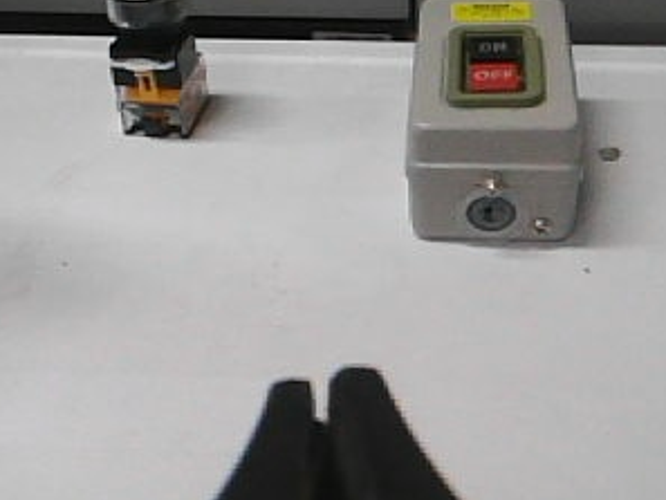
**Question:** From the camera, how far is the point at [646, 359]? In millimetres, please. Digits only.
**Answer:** 344

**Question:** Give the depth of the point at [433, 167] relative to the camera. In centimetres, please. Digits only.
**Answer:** 37.1

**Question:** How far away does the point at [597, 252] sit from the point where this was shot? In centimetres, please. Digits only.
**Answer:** 38.6

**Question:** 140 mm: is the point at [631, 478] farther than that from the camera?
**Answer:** yes

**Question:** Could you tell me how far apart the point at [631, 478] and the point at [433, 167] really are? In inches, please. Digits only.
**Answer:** 4.7

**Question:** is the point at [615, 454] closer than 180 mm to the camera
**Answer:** no

